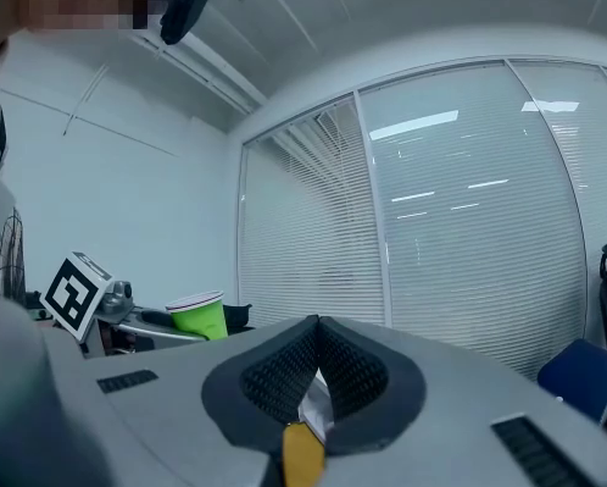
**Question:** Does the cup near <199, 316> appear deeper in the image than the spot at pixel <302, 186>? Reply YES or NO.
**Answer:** NO

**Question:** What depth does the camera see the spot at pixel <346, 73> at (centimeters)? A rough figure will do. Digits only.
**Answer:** 106

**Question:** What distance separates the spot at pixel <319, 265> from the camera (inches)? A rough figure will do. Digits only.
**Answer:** 43

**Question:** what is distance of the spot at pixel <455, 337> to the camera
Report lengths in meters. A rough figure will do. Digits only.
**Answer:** 0.67

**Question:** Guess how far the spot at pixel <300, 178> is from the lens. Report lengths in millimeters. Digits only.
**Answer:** 1218

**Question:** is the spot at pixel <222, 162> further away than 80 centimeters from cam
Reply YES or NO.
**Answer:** YES

